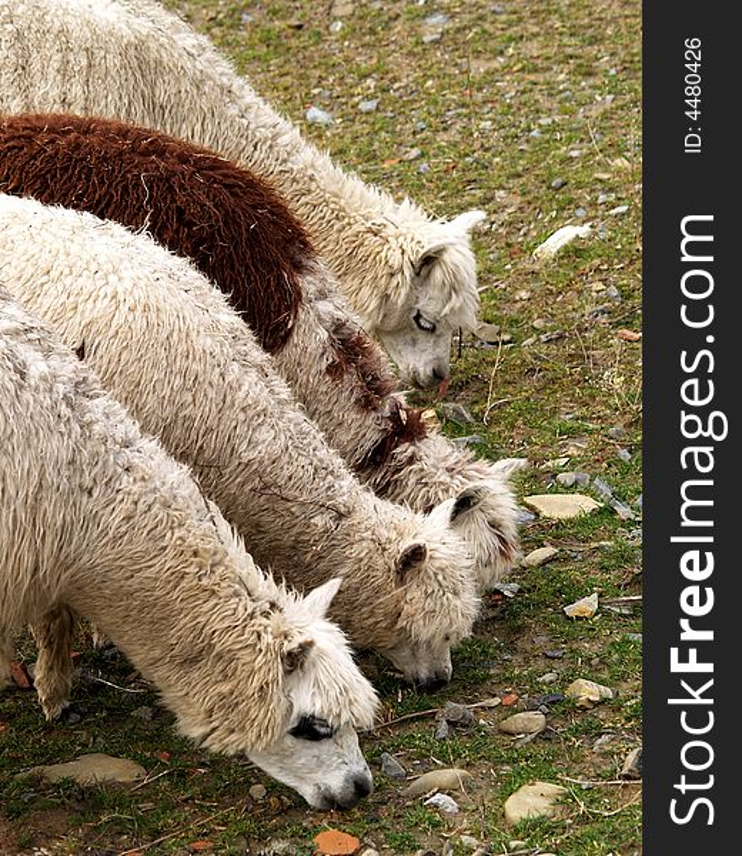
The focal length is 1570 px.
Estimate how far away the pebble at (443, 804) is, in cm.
628.9
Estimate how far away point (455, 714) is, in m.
6.98
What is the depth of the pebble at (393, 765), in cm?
659.0
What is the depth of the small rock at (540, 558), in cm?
834.4
